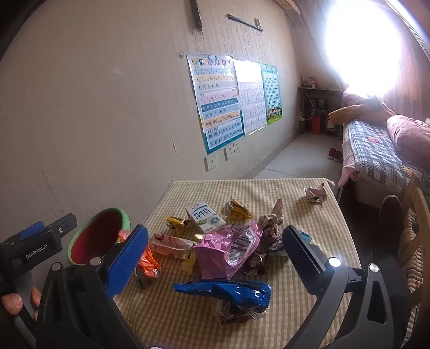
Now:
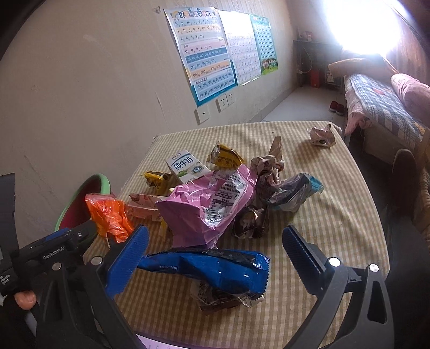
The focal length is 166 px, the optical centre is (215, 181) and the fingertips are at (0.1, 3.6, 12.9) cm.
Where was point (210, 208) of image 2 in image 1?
[229, 252]
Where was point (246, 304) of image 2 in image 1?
[253, 317]
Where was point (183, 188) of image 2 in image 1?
[209, 237]
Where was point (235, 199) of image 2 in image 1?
[248, 247]
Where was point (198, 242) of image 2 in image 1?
[221, 276]
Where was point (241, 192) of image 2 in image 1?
[252, 242]
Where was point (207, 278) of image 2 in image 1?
[231, 297]
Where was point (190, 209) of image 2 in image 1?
[217, 253]
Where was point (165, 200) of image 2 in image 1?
[200, 245]
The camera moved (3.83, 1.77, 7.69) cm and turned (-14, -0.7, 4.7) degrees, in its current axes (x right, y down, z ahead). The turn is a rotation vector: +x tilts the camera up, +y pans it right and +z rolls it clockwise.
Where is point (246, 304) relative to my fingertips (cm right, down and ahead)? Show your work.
Same point in image 1: (253, 317)
Lens distortion: too large to triangulate
Estimated depth ≈ 12.2 cm
Right of the camera ≈ 2.9 cm
Down from the camera ≈ 11.6 cm
Offset = (right, down, depth) - fingertips = (2.9, 11.6, 12.2) - (0.1, 3.6, 12.9) = (2.8, 8.0, -0.7) cm
Is that point where the fingertips would close? no
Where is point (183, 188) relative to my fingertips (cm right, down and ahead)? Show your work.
Same point in image 1: (209, 237)
Lens distortion: small
Corrected for the turn = (209, 237) rotated by (14, 0.7, -4.7) degrees = (214, 195)
Disparity in x = 214 - 183 = 31 px
Pixels from centre = 214 - 215 = -1 px
Depth = (focal length · move right - pixels from centre · move ahead) / disparity = (166 · 3.83 - (-1) · 7.69) / 31 = (635.78 - (-7.69)) / 31 = 643.47 / 31 = 20.8 cm
Right of the camera = (x - centre x) · depth / focal length = (183 - 215) · 20.8 / 166 = -4.0 cm
Down from the camera = (y - centre y) · depth / focal length = (188 - 181) · 20.8 / 166 = 0.9 cm
Offset = (right, down, depth) - fingertips = (-4.0, 0.9, 20.8) - (0.1, 3.6, 12.9) = (-4.1, -2.7, 7.9) cm
Is that point where the fingertips would close? no
